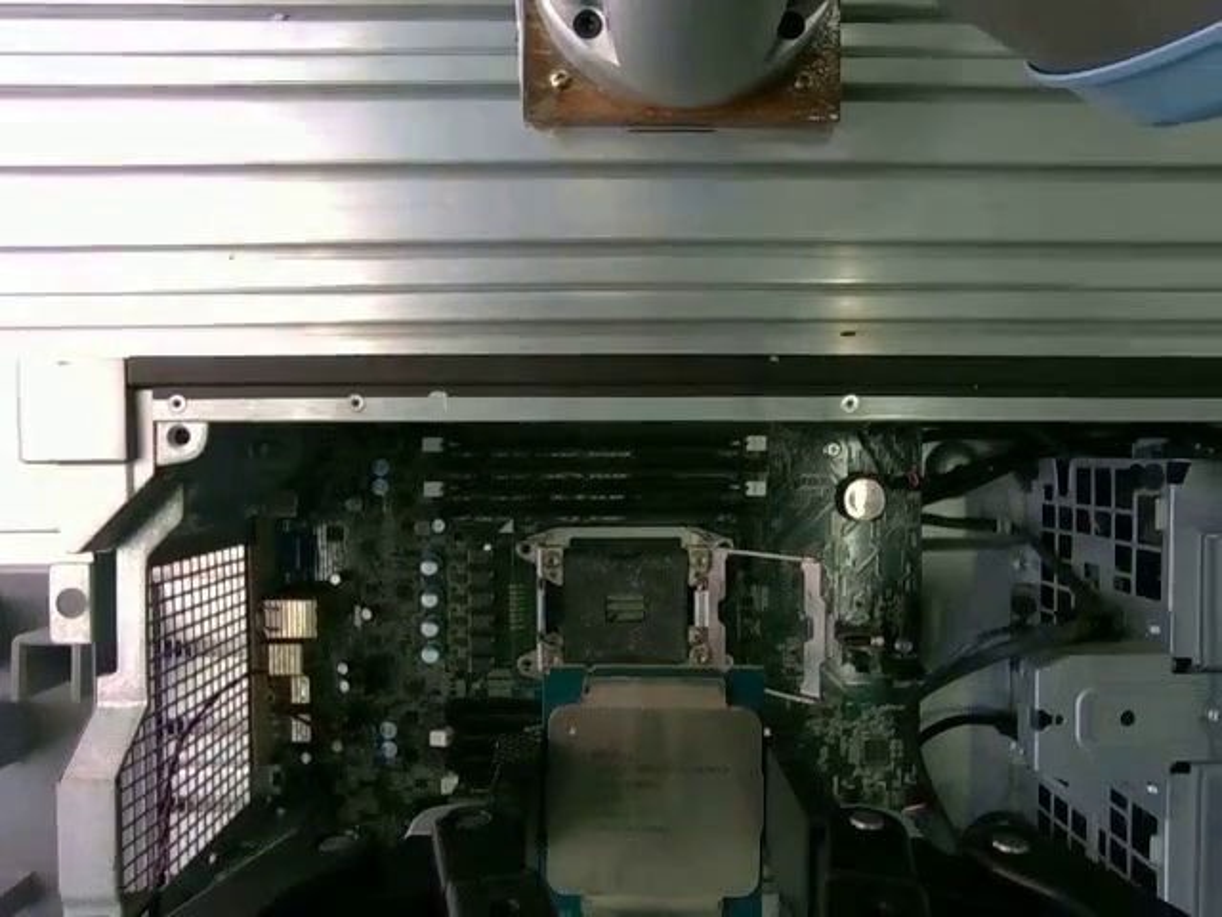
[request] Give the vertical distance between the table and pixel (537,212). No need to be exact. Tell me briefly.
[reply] Its height is 0 in.
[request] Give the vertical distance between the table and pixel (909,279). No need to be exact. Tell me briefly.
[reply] It's 0 in up.
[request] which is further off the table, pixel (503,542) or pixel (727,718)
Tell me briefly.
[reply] Pixel (727,718) is higher.
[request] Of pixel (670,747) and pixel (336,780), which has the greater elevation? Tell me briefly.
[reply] Pixel (670,747) is higher.
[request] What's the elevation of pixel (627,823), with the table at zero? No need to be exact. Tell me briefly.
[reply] It's 9 in up.
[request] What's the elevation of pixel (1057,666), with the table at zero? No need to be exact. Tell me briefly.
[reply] Its height is 4 in.
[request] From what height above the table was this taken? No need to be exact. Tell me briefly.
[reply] It's 15 in up.
